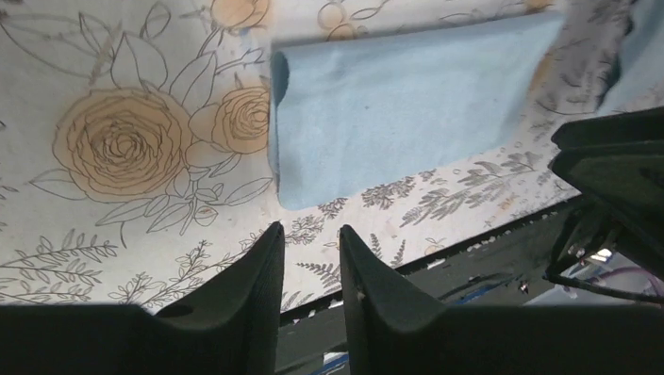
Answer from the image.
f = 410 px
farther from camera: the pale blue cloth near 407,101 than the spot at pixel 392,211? no
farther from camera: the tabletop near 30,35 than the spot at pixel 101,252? no
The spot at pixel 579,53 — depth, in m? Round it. 0.22 m
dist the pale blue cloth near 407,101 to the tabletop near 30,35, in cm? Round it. 13 cm
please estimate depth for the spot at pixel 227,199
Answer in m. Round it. 0.16 m
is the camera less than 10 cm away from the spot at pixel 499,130 no
